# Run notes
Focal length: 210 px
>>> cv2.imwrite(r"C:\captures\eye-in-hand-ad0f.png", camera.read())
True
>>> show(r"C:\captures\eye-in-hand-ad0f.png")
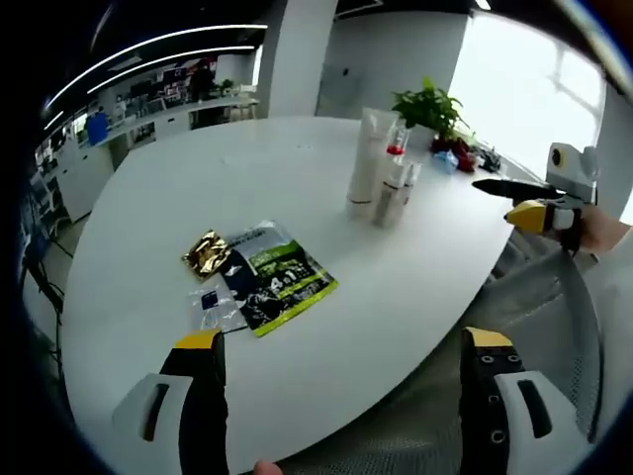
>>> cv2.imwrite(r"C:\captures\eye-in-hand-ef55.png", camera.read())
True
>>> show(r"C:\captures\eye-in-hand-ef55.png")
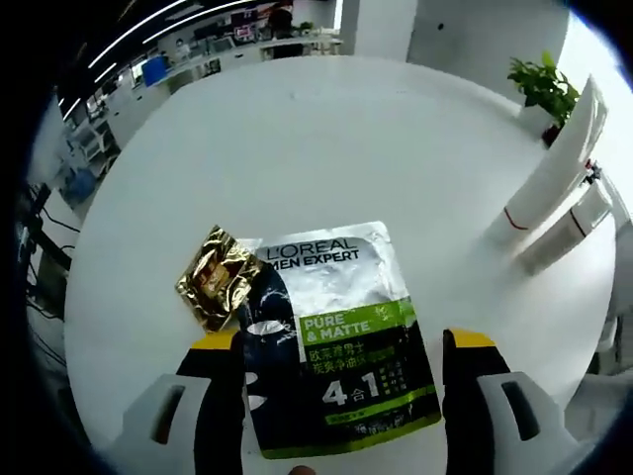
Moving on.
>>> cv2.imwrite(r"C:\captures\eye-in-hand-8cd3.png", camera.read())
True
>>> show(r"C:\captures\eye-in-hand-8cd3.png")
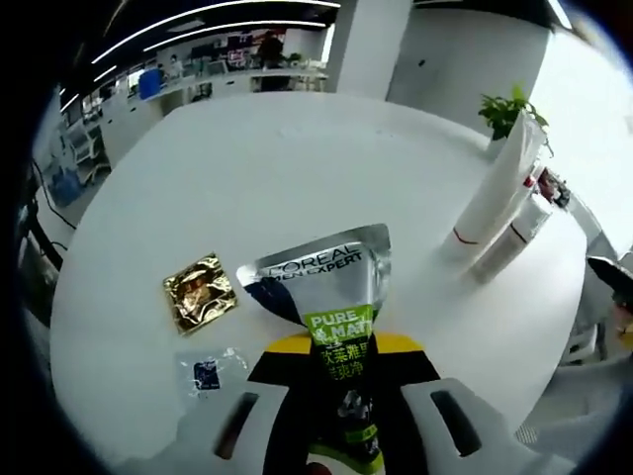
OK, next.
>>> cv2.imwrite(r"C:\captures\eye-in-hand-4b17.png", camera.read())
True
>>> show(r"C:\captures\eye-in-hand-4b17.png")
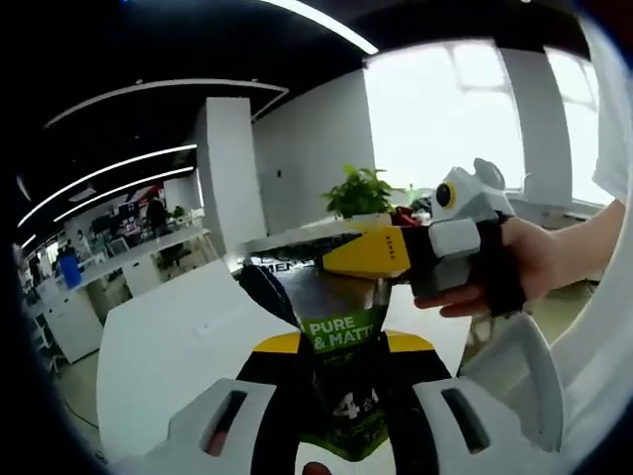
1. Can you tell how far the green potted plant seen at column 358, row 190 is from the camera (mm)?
1002 millimetres.
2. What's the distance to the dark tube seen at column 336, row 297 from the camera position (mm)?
101 millimetres.
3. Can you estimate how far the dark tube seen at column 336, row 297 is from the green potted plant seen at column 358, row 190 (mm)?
951 millimetres.
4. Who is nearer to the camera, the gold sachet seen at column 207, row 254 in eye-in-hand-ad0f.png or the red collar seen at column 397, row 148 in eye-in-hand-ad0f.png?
The gold sachet.
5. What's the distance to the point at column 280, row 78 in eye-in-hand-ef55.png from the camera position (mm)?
393 millimetres.
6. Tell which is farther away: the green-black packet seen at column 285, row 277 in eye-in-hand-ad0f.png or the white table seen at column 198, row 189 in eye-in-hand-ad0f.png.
The white table.
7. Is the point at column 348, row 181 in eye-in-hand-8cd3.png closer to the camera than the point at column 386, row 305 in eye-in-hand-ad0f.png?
No.
